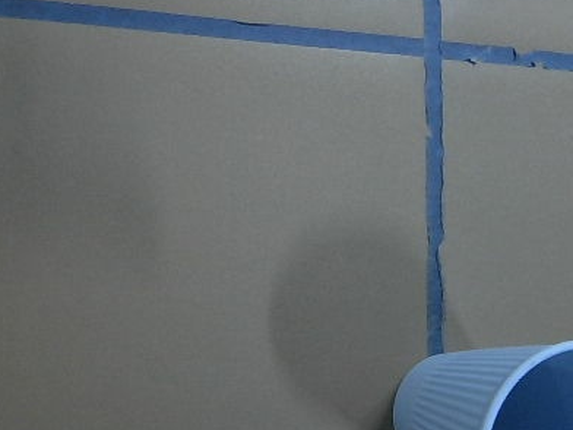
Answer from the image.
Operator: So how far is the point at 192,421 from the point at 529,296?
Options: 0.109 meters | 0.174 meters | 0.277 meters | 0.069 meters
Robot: 0.174 meters
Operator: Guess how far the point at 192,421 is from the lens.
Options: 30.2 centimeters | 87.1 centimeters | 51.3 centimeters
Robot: 30.2 centimeters
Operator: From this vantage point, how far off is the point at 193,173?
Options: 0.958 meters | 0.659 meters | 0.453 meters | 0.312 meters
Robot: 0.312 meters
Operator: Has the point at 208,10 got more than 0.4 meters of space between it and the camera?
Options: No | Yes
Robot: No
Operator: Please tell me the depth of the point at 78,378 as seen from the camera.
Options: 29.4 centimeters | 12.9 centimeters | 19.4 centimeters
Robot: 29.4 centimeters
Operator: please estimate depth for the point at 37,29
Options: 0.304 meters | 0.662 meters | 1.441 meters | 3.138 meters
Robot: 0.304 meters
